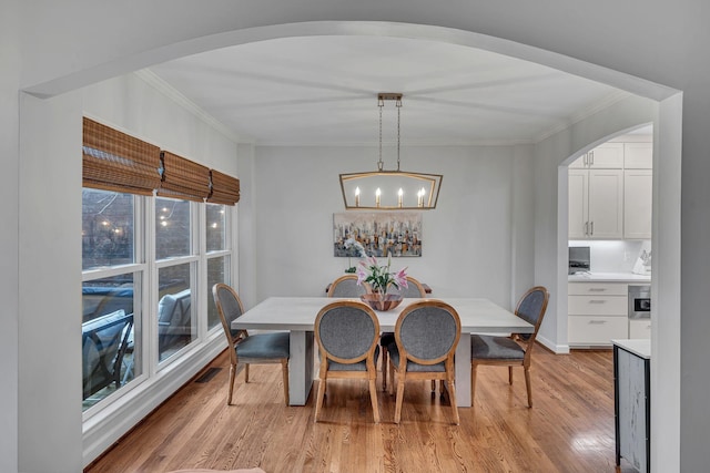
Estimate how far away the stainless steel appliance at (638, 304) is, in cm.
495.7
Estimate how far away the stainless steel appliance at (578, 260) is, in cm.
543.8
